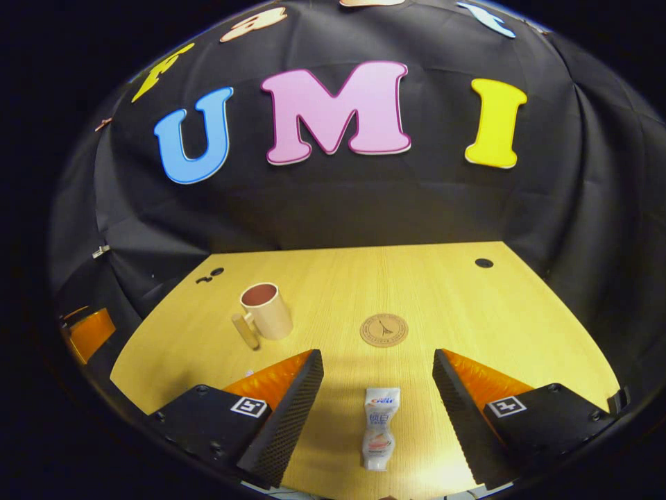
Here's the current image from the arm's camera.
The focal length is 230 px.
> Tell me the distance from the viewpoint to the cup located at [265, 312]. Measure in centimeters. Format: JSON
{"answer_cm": 34.2}
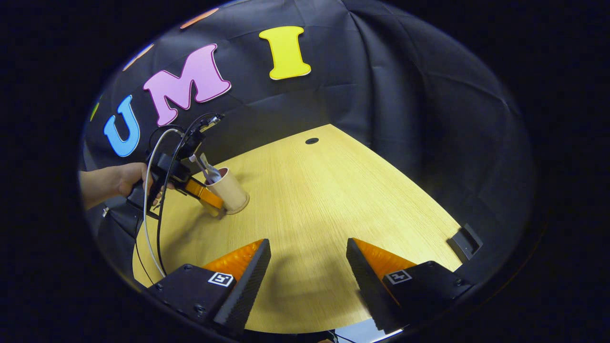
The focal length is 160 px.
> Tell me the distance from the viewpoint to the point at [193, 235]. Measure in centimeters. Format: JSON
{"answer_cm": 30.0}
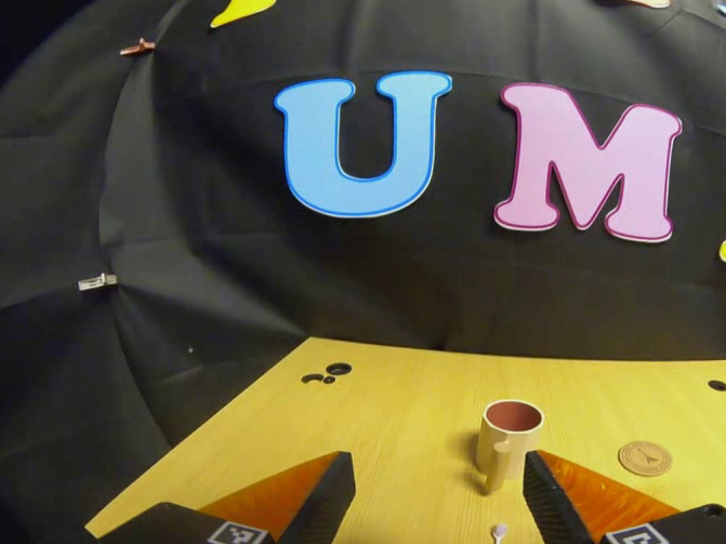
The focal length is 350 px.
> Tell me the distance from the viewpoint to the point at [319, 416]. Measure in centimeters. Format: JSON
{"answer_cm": 50.6}
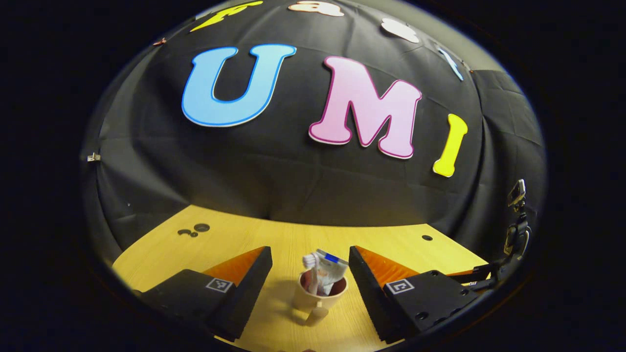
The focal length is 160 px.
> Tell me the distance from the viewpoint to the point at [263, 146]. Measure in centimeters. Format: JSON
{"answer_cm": 38.7}
